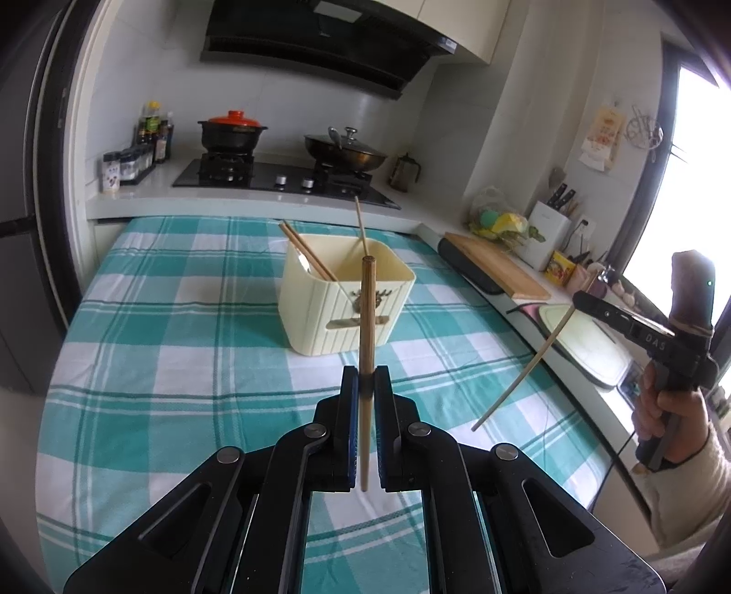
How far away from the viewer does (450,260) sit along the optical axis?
0.783m

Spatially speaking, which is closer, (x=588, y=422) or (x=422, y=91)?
(x=588, y=422)

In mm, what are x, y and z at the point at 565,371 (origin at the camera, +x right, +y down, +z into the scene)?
(426, 145, 468)

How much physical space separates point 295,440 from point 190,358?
32.0 centimetres

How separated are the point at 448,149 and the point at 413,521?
49.65 inches

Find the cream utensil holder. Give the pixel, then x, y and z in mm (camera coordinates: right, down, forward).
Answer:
(338, 315), at (-31, 16, 353)

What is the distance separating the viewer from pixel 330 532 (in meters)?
0.201

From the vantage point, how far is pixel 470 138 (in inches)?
37.05

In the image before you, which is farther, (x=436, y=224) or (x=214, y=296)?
(x=436, y=224)

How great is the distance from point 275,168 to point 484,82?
94.0 centimetres

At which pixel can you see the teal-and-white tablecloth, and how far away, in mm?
[182,320], 352 mm

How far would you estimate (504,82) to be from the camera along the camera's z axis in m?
0.734

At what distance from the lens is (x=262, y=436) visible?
0.266m

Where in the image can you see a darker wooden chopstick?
[366, 320]

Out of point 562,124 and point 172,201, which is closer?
point 172,201

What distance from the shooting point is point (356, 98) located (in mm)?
1051

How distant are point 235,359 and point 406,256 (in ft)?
1.828

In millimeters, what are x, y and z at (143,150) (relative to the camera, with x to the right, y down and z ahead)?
(-690, -477, 585)

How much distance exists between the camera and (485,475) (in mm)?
58

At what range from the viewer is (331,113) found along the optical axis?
1060 millimetres
